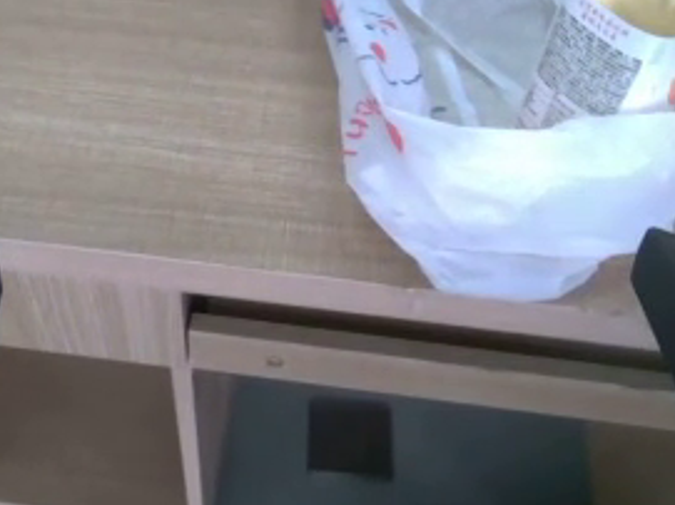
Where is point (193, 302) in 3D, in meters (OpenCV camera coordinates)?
(-0.086, 0.030, 0.481)

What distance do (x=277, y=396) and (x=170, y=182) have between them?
749mm

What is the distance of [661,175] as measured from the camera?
0.382 meters

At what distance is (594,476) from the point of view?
111.9 centimetres

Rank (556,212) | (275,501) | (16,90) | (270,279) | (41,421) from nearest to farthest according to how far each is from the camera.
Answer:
(556,212) < (270,279) < (16,90) < (41,421) < (275,501)

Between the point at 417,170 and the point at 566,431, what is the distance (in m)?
0.898

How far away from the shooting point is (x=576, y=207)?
0.372 metres

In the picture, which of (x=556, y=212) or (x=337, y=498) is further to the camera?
(x=337, y=498)

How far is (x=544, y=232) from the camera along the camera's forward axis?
37.7cm

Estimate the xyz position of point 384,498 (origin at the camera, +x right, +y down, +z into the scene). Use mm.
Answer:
(60, 321, 1069)

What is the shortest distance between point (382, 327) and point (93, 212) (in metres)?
0.187

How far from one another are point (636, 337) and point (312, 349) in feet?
0.580

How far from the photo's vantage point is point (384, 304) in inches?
16.52

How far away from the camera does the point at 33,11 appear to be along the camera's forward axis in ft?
1.628

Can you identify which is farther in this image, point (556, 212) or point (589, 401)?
point (589, 401)

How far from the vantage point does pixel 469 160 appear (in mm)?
352

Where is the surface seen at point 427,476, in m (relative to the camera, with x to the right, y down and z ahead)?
(0.116, 0.297, 1.096)

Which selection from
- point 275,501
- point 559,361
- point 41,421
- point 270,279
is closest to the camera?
point 270,279

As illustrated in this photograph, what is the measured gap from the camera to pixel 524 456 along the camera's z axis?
1135 millimetres

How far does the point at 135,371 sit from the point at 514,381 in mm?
591

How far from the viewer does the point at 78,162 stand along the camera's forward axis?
42.8cm

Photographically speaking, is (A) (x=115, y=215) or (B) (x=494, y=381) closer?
(A) (x=115, y=215)

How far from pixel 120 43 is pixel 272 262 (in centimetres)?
18.2
